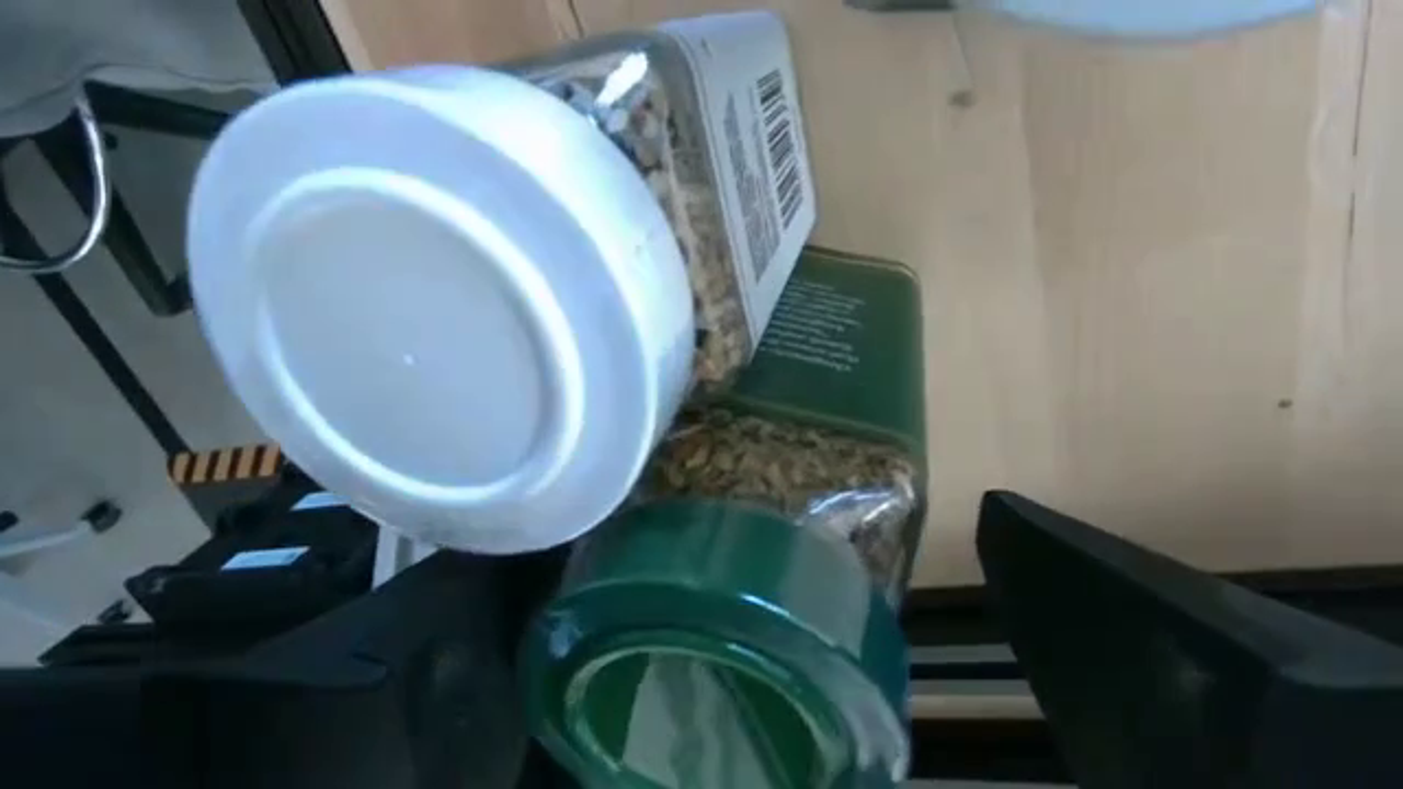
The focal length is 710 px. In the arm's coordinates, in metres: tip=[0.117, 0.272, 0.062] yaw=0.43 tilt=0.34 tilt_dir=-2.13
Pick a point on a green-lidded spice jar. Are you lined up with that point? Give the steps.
Green-lidded spice jar: at (735, 636)
Where the gripper would land: (784, 516)
Offset right in the picture ≈ 0.002 m
Offset up in the picture ≈ 0.016 m (as if seen from straight overhead; perspective puts the point's pixel below the landing spot)
Picture right, in the arm's axes = (cos(yaw), sin(yaw)) = (cos(0.43), sin(0.43)) = (0.909, 0.417)
Picture up, in the arm's axes = (-sin(yaw), cos(yaw)) = (-0.417, 0.909)
Move = offset right * picture right + offset up * picture up = 0.002 * (0.909, 0.417) + 0.016 * (-0.417, 0.909) = (-0.005, 0.015) m
Goal = tip + move = (0.117, 0.272) + (-0.005, 0.015) = (0.112, 0.287) m
Length of the move = sqrt((-0.005)^2 + 0.015^2) = 0.016 m
Lined up (within 0.02 m)? 0.016 < 0.02, so yes
